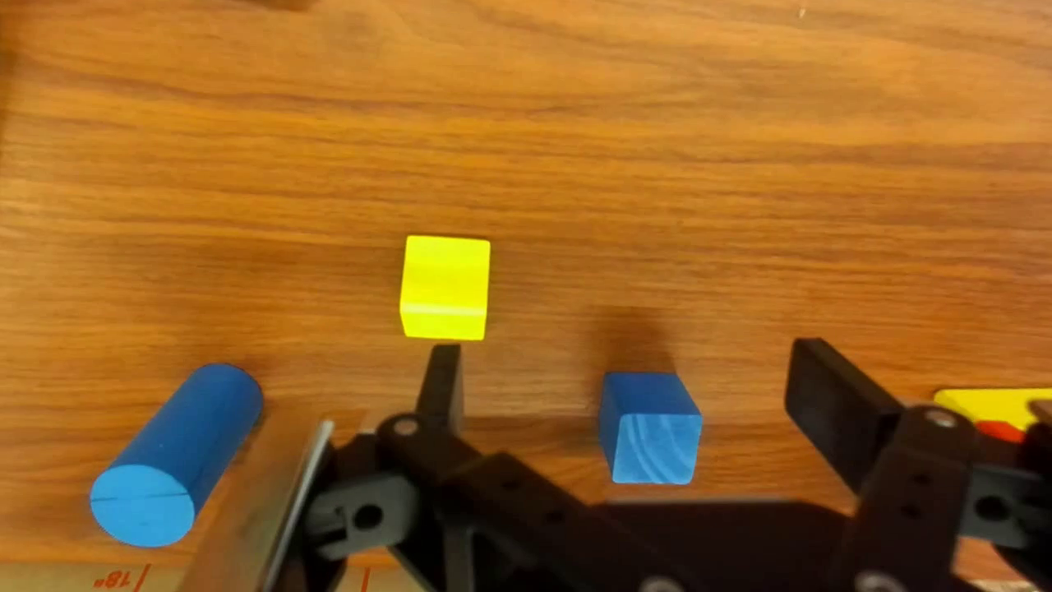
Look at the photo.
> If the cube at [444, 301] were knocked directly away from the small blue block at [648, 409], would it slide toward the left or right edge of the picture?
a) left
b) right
a)
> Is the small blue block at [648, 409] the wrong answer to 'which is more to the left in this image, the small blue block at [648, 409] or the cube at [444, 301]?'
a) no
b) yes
b)
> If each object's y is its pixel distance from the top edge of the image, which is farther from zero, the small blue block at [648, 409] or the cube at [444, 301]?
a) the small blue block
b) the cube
a)
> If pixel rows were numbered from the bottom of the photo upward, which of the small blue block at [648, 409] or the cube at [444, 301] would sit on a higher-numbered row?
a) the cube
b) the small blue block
a)
